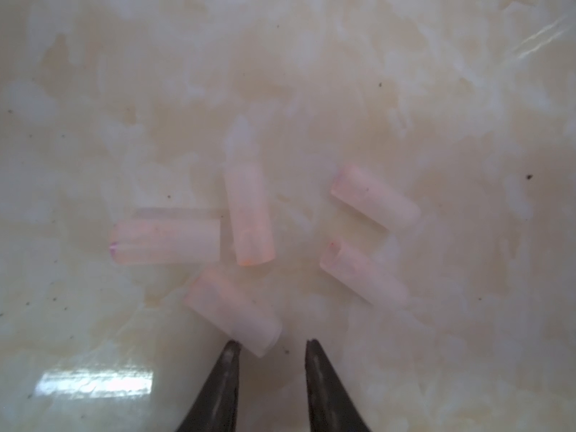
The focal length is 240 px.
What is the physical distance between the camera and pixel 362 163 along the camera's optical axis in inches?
4.61

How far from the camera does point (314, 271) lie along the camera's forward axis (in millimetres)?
108

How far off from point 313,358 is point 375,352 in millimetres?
47

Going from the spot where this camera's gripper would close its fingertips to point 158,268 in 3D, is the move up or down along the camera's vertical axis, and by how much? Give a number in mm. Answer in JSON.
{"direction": "up", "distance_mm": 32}

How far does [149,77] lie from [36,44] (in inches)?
1.56

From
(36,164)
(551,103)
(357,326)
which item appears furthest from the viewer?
(551,103)

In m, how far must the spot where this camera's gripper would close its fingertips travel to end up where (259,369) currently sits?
0.01

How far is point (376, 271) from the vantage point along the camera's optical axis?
0.379 ft

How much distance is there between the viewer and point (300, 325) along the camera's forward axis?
10.5 centimetres

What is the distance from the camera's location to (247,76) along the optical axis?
10.5 cm

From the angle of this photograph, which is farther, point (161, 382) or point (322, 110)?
point (322, 110)

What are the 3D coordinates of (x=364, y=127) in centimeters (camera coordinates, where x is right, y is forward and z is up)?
(3.6, 11.8, 4.0)

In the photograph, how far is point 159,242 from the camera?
92 millimetres

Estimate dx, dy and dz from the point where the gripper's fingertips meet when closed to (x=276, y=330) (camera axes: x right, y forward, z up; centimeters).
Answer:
(0.2, 0.8, 0.5)

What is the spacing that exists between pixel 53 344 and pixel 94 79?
0.308 ft

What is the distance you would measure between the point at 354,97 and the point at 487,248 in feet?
0.33

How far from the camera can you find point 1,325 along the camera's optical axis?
77 millimetres

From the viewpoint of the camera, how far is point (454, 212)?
0.424 feet

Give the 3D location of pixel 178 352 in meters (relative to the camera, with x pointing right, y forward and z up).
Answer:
(-0.043, 0.092, -0.050)

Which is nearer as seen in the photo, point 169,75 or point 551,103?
point 169,75

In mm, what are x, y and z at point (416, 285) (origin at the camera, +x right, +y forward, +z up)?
(62, 121, -32)

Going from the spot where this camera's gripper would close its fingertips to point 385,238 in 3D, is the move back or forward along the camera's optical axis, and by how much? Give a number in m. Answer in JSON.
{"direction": "forward", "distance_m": 0.024}

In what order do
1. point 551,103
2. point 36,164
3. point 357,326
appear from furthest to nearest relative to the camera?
point 551,103
point 357,326
point 36,164

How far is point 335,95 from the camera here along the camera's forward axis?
0.378 feet

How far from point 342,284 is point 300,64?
0.10m

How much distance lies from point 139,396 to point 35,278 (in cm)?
5.5

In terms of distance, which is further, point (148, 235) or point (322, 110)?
point (322, 110)
